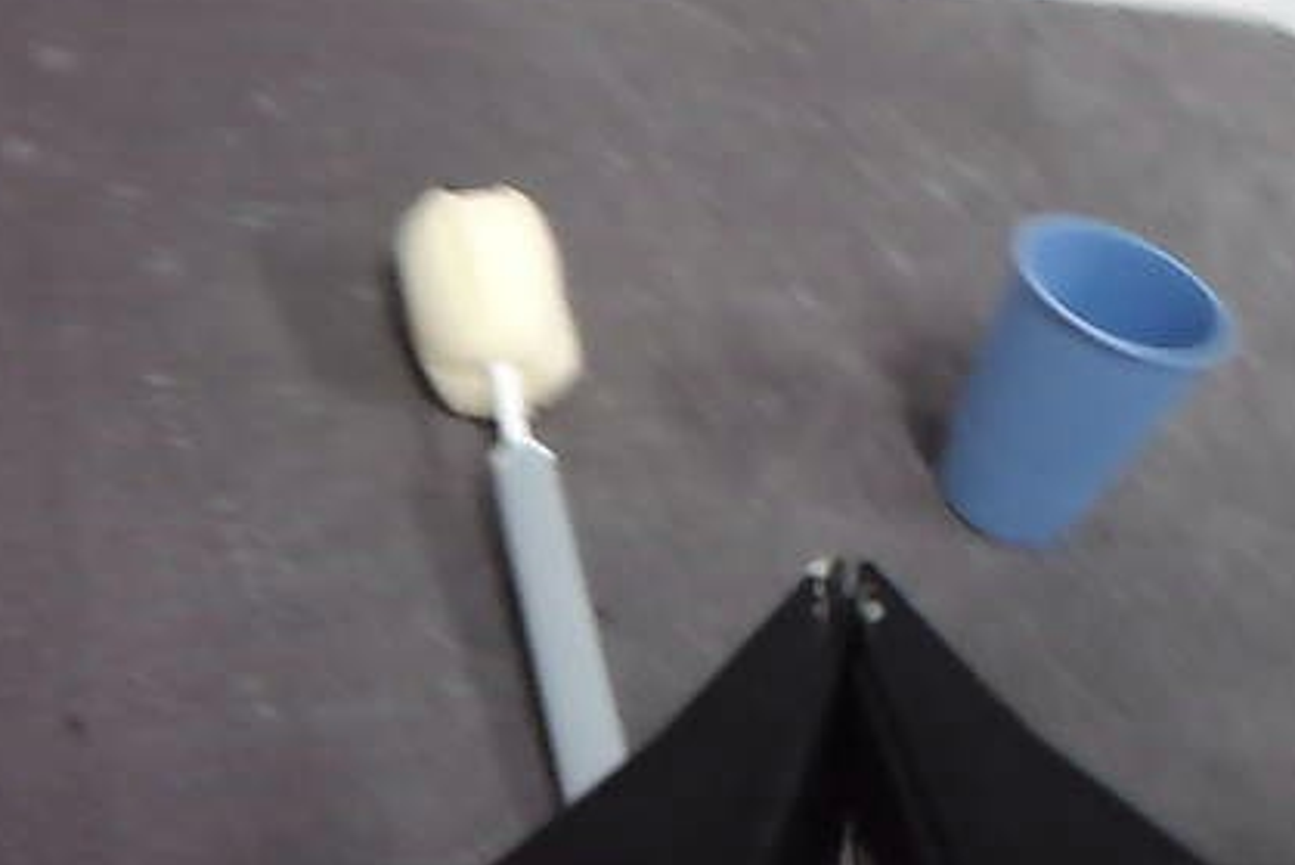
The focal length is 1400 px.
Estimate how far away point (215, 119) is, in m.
0.57
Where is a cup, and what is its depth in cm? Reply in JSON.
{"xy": [1057, 364], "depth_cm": 48.0}
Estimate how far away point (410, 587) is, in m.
0.41
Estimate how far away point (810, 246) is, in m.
0.65
